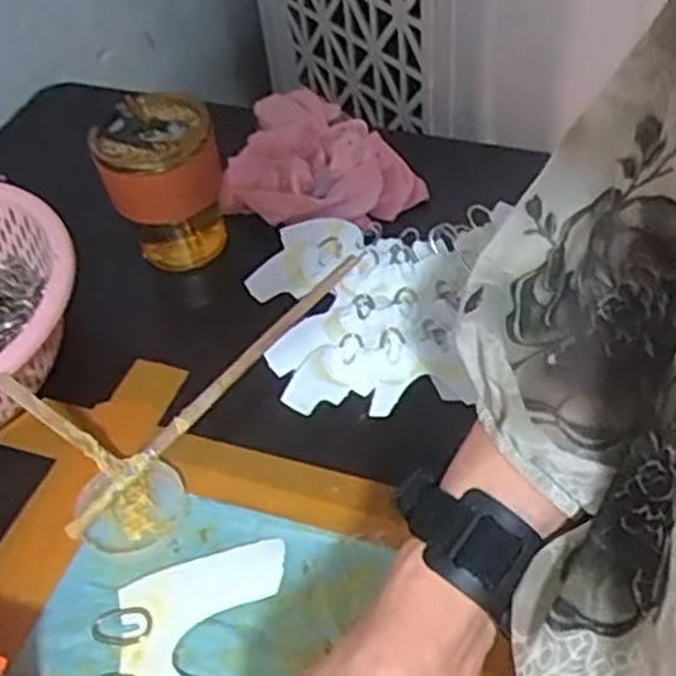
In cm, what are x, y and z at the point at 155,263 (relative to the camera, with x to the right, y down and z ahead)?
(-14.2, -5.8, 64.3)

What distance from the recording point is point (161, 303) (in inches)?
24.23

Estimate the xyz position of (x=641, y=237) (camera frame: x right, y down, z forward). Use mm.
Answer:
(117, -39, 313)

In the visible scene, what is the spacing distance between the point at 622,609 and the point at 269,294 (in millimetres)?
360

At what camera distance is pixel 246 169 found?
2.155 feet

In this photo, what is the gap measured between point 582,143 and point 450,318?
0.244 meters

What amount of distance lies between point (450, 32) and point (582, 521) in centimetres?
58.9

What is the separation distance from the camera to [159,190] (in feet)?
1.831

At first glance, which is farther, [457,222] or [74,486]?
[457,222]

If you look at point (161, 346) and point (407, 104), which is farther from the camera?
point (407, 104)

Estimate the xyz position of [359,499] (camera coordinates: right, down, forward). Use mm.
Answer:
(13, 99, 506)

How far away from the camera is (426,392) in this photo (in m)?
0.543

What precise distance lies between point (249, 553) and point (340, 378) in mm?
132

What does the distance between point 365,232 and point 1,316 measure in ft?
0.886

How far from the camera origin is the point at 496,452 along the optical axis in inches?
12.56

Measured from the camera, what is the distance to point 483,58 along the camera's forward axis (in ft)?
2.494

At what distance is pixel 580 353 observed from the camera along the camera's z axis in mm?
316

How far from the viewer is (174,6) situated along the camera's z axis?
948mm

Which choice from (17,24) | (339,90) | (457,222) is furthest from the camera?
(339,90)

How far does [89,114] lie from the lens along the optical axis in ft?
2.509

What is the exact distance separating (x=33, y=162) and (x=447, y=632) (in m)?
0.601

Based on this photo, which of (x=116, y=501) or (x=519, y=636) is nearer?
(x=519, y=636)

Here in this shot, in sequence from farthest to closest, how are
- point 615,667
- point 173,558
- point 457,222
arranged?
1. point 457,222
2. point 173,558
3. point 615,667
